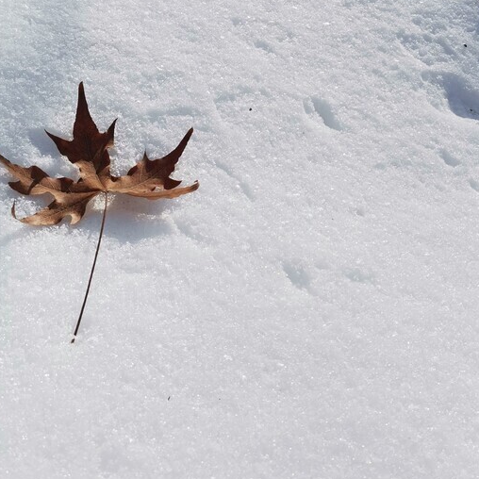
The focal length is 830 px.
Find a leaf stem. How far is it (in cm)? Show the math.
Location: (90, 272)
Edge pixels: (74, 341), (107, 193)
Size in the image = √((107 - 74)² + (341 - 193)²) = 152 px
Actual size ≈ 7.3 cm
Distance from the camera = focal length × actual size / size in the image = 830 × 7.3 / 152 = 39.9 cm
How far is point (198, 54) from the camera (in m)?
0.50
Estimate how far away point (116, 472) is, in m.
0.35
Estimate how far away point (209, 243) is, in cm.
42.2
